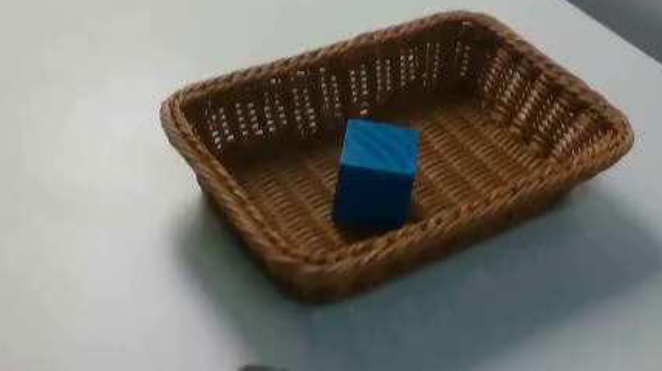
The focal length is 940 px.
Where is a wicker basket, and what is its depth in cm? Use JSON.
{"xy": [514, 130], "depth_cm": 74.7}
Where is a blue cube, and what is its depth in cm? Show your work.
Position in the image: (379, 153)
Endpoints: (369, 228), (384, 123)
Size in pixels = √((384 - 369)² + (228 - 123)²) = 106 px
Actual size ≈ 7.2 cm
Distance = focal length · actual size / size in pixels = 940 · 7.2 / 106 = 63.8 cm
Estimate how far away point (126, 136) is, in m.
0.704
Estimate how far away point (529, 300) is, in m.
0.626
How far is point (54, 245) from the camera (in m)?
0.613
